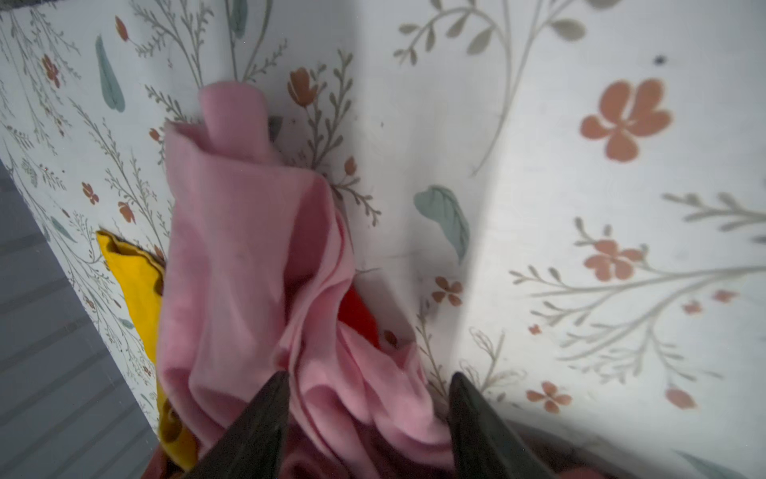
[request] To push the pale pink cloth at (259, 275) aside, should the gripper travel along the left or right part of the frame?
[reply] Left.
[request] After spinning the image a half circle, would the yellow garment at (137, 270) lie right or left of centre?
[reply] Right.
